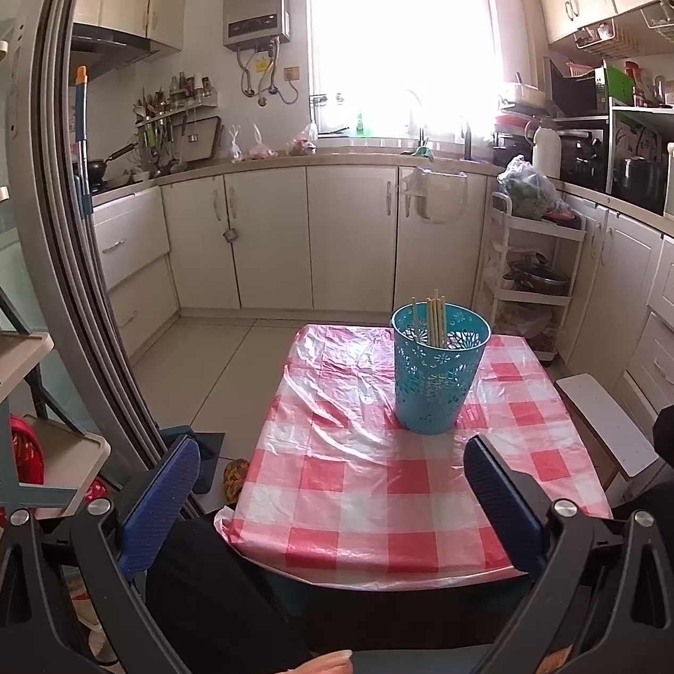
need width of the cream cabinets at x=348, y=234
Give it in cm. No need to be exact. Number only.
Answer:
36
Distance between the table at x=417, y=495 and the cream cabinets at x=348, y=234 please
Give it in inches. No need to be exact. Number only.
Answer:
45
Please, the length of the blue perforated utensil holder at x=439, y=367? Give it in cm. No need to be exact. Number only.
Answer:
19
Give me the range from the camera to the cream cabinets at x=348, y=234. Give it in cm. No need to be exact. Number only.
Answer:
132
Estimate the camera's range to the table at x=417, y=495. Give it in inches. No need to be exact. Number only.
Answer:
14
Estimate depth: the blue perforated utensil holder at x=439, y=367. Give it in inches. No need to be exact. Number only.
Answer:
15
